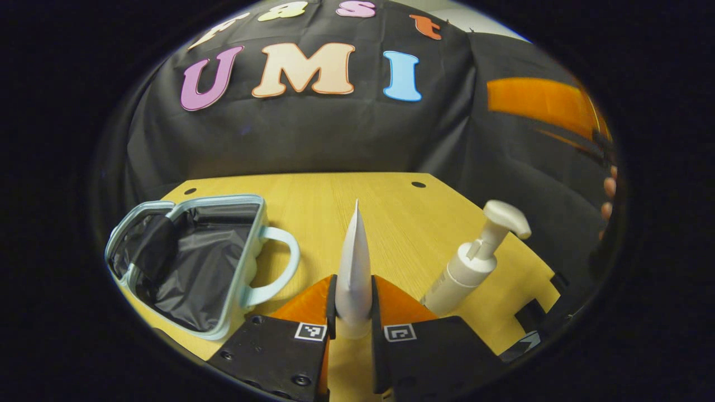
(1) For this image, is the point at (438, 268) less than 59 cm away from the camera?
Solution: Yep
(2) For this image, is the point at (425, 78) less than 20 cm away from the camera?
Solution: Nope
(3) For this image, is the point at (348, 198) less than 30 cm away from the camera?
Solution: Nope
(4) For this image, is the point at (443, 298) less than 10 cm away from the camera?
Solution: Nope
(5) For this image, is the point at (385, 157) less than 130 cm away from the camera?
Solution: Yep
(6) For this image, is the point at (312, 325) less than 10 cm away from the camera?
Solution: Yep
